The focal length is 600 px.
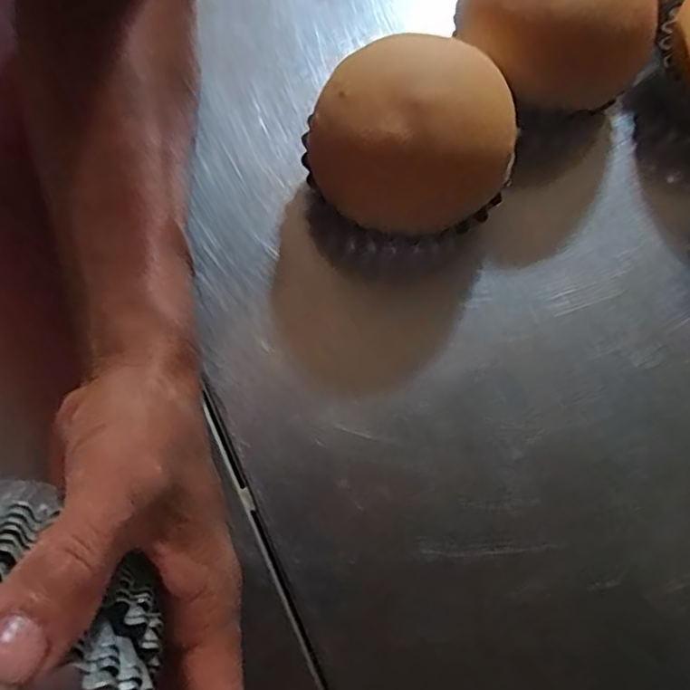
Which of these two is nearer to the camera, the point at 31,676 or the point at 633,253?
the point at 31,676

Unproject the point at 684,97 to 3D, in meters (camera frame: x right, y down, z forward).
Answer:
(0.177, -0.129, 0.315)

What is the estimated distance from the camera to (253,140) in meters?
0.327

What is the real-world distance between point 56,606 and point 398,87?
0.227m

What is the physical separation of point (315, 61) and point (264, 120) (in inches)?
1.92

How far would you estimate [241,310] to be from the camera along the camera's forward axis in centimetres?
29.6

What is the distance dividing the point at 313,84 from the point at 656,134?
0.195 metres

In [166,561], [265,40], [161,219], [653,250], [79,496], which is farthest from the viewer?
[265,40]

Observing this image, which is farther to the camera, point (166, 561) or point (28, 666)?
point (166, 561)

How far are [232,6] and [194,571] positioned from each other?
31.5cm

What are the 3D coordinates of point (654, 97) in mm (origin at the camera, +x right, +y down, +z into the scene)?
(170, -137, 332)

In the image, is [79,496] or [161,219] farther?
[161,219]

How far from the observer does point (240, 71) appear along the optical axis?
0.340 meters

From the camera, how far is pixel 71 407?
0.228m

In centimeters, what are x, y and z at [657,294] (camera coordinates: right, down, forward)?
(15.9, -2.6, 30.6)

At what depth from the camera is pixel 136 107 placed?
0.852 ft

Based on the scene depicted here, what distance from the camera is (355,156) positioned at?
0.268 meters

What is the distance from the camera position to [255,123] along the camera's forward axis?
331 mm

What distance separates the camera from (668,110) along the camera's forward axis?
32.7cm

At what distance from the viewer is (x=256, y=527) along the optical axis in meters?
0.266

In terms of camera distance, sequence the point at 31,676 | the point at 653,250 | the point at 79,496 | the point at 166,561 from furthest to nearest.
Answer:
the point at 653,250, the point at 166,561, the point at 79,496, the point at 31,676

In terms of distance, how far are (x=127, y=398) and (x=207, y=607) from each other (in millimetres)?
76

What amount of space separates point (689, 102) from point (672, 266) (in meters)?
0.088
